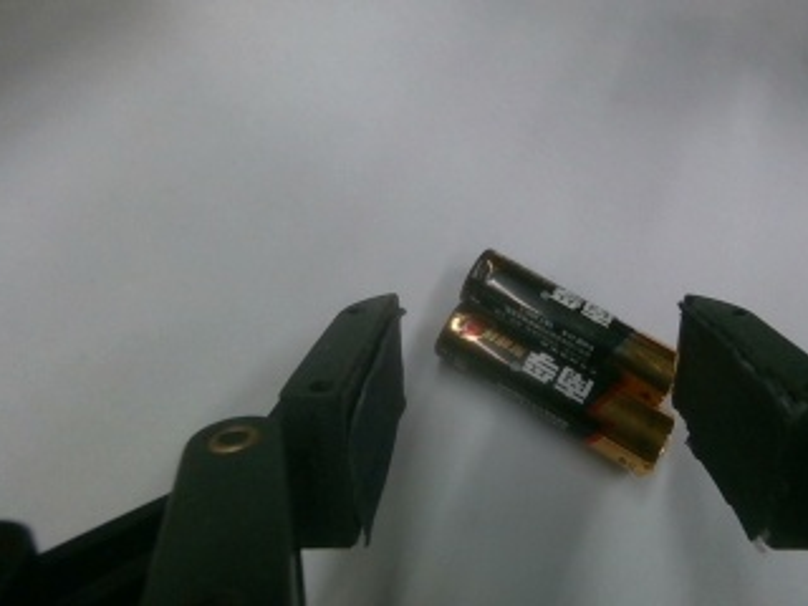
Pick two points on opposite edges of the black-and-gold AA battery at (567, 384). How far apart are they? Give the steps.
Physical size ≈ 5.0 cm
Endpoints: (454, 315), (665, 444)
Apparent size = sqrt((665 - 454)^2 + (444 - 315)^2) = 247 px
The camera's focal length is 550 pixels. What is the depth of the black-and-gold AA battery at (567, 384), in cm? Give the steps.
Depth = focal length * physical size / apparent size = 550 * 5.0 / 247 = 11.1 cm
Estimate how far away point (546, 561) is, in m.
0.105
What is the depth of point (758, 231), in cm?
15.8
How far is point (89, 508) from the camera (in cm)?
9.9
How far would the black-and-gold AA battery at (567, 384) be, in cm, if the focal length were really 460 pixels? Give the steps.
Depth = focal length * physical size / apparent size = 460 * 5.0 / 247 = 9.3 cm
